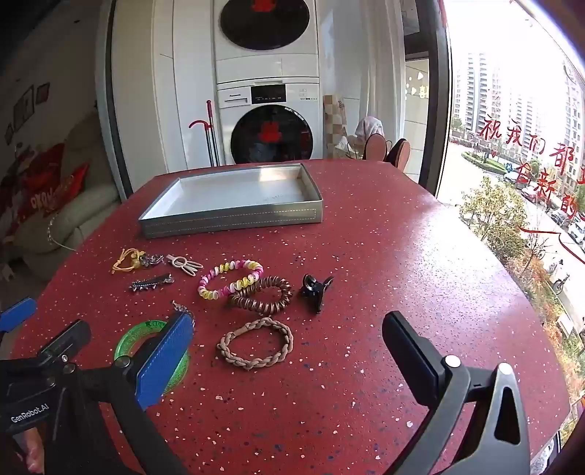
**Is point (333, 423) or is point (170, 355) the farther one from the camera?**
point (333, 423)

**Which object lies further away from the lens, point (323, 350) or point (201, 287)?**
point (201, 287)

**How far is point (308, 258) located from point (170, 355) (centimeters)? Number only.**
20.4

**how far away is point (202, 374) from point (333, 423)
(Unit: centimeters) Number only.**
10.8

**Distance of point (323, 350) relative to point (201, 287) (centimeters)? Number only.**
13.4

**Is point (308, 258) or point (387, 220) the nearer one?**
point (308, 258)

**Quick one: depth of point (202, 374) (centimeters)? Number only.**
15.2

